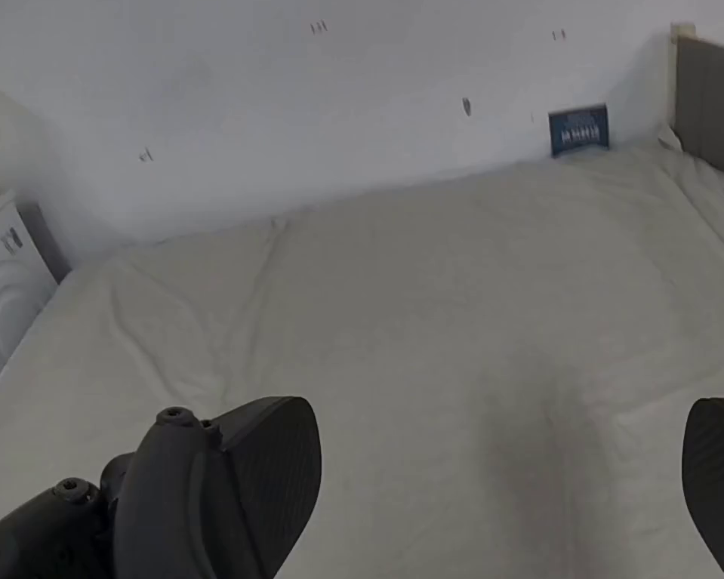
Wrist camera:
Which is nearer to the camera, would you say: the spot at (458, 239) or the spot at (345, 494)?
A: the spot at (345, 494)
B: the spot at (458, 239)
A: the spot at (345, 494)
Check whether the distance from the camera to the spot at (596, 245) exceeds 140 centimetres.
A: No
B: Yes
A: No
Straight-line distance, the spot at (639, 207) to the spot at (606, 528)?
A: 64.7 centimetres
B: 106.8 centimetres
A: 64.7 centimetres
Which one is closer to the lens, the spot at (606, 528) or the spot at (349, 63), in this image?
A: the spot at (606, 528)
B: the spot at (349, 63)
A: the spot at (606, 528)
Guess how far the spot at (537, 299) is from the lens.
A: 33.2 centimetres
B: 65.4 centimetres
B: 65.4 centimetres
